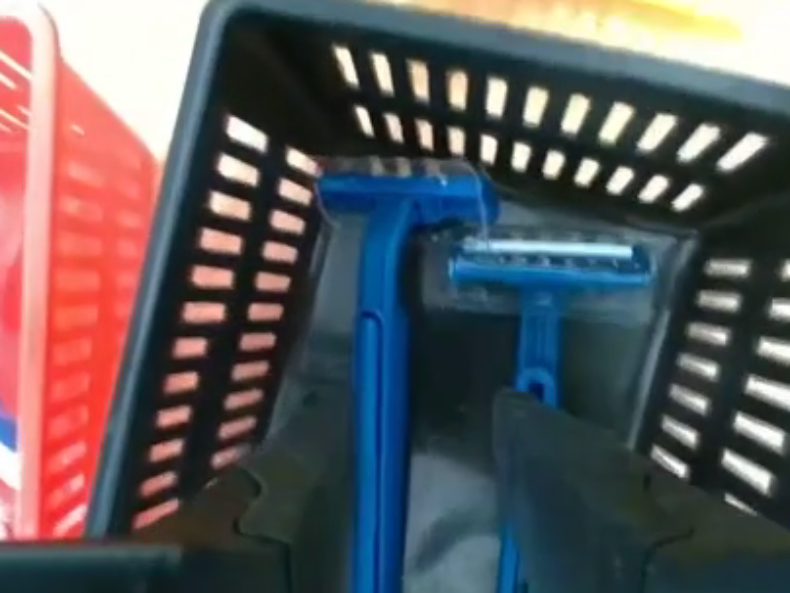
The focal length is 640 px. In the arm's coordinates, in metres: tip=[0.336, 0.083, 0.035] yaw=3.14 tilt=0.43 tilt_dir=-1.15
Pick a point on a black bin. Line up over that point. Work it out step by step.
Black bin: pixel (777, 184)
Spot straight below the gripper: (445, 399)
Error right in the image ≈ 0.059 m
Error up in the image ≈ 0.040 m
Image right, in the arm's axes = (cos(yaw), sin(yaw)) = (cos(3.14), sin(3.14)) = (-1.000, 0.002)
Image up, in the arm's axes = (-sin(yaw), cos(yaw)) = (-0.002, -1.000)
Move = error right · image right + error up · image up = 0.059 · (-1.000, 0.002) + 0.040 · (-0.002, -1.000) = (-0.059, -0.040) m
Goal = tip + move = (0.336, 0.083) + (-0.059, -0.040) = (0.277, 0.043) m
Length of the move = √((-0.059)² + (-0.040)²) = 0.071 m
Lined up already (within 0.02 m)? 0.071 ≥ 0.02, so no
